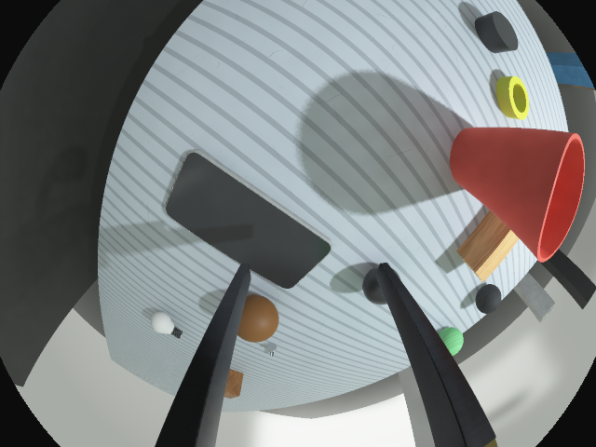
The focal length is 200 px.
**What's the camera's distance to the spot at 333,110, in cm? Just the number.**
13

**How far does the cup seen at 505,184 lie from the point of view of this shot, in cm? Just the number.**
8

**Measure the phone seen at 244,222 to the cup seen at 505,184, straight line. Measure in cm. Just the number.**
20

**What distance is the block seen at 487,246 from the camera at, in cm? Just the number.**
15

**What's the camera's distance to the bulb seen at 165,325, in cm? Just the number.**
23

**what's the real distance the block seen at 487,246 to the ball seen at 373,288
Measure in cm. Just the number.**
14

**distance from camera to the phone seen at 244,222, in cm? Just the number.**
17

